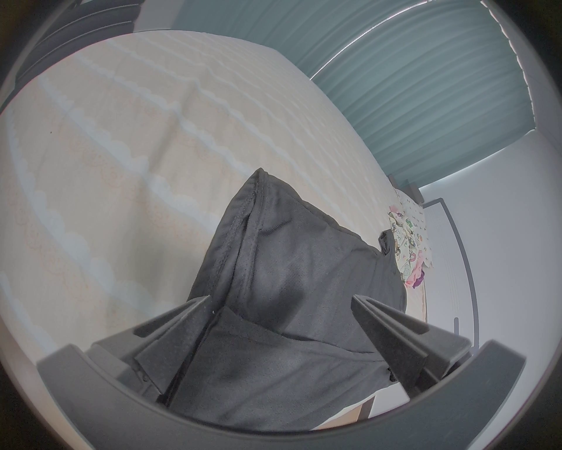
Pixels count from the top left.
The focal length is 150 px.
the spot at <327, 226> to the spot at <225, 323> dist (inches): 6.8
depth reading for the spot at <279, 198> (inches): 6.5
distance camera to the spot at <406, 174> (inches): 56.9
